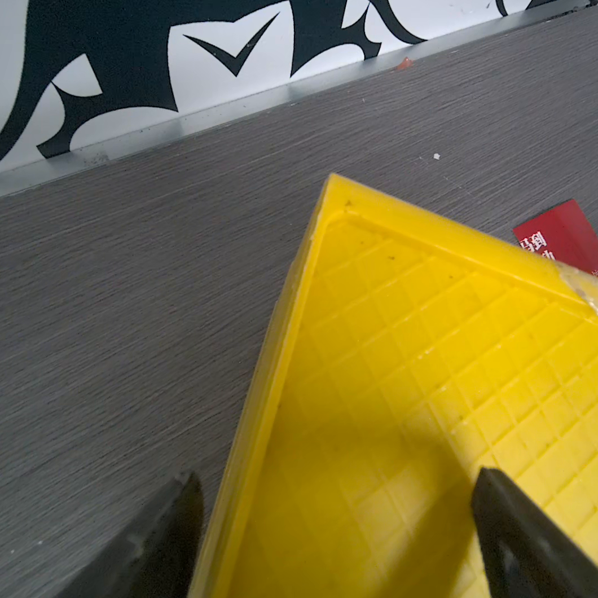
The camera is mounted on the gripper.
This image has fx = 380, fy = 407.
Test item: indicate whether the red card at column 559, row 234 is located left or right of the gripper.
right
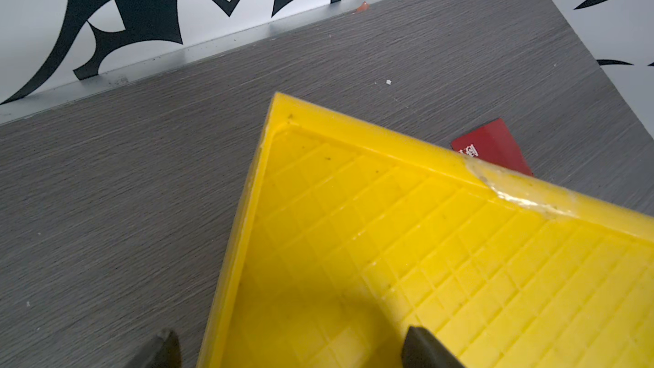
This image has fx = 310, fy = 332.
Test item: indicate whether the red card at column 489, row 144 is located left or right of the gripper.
right
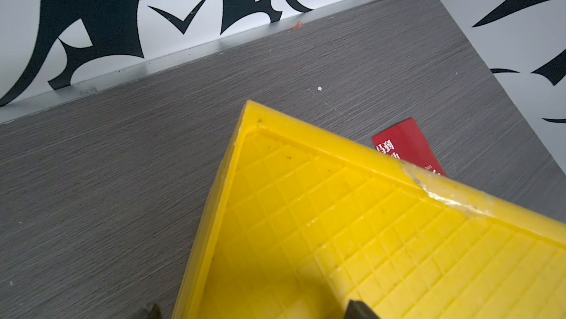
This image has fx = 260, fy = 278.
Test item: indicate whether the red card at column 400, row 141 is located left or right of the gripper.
right
